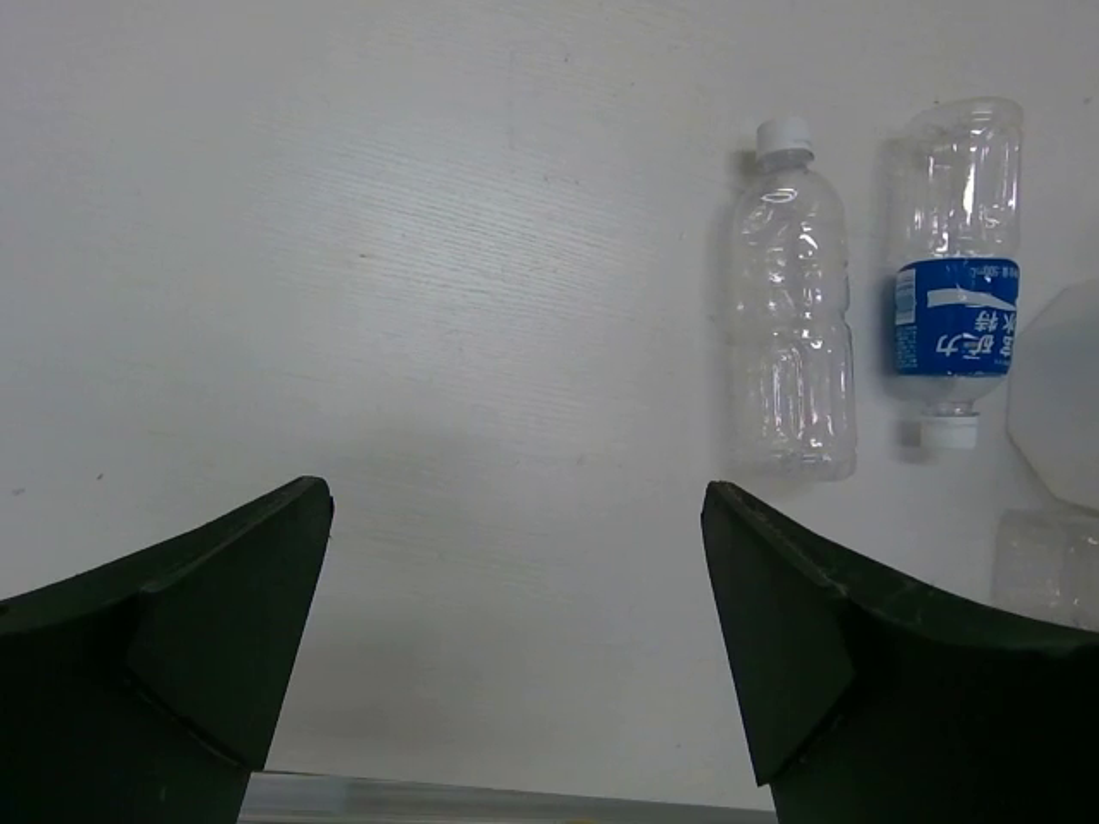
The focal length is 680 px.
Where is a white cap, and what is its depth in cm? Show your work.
Position in the image: (783, 133)
Edge pixels: (758, 138), (809, 133)
Apparent size = √((809 - 758)² + (138 - 133)²) = 51 px
Actual size ≈ 2.9 cm
Depth = focal length · actual size / apparent size = 680 · 2.9 / 51 = 38.7 cm
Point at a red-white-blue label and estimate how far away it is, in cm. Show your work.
Position in the image: (955, 301)
Edge pixels: (957, 260), (957, 375)
Apparent size = 375 - 260 = 115 px
Actual size ≈ 6.7 cm
Depth = focal length · actual size / apparent size = 680 · 6.7 / 115 = 39.6 cm
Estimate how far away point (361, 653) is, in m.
0.380
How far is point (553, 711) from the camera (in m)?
0.402
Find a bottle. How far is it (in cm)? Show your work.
Position in the image: (792, 387)
Edge pixels: (784, 119), (795, 478)
Apparent size = √((795 - 784)² + (478 - 119)²) = 359 px
Actual size ≈ 21.9 cm
Depth = focal length · actual size / apparent size = 680 · 21.9 / 359 = 41.5 cm
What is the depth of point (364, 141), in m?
0.376
